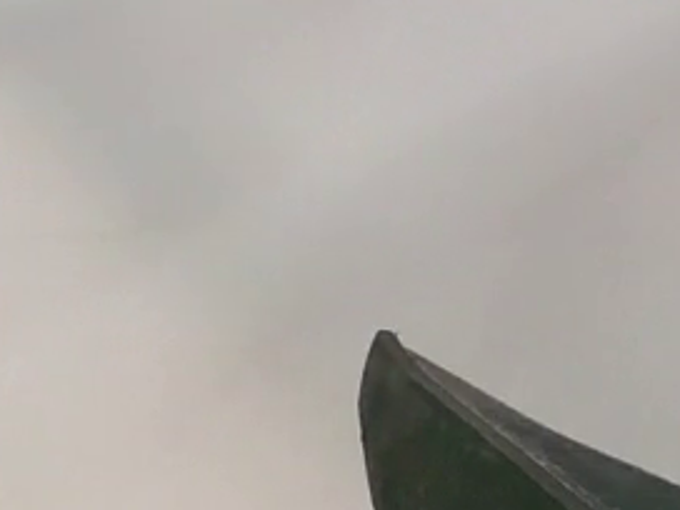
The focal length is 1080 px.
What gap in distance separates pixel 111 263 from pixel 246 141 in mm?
102

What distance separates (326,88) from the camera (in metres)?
0.607

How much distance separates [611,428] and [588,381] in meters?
0.023

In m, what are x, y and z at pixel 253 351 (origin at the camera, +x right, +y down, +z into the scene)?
(-0.043, 0.046, 0.518)

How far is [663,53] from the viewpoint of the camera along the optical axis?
0.634 meters

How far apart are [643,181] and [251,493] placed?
25.6 centimetres

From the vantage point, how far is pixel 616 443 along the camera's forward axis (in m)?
0.510

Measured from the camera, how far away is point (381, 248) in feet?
1.819

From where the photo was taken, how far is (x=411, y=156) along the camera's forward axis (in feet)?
1.924

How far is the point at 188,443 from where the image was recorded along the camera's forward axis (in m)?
0.490

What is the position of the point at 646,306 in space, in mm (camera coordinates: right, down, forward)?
(136, 24, 549)

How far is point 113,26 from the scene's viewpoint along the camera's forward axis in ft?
2.044

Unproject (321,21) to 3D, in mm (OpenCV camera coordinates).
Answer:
(-14, -134, 634)

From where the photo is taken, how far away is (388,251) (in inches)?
21.79

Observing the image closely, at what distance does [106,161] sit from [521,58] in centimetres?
23.3

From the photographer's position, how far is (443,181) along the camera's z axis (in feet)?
1.898

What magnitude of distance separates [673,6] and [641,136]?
0.096 meters
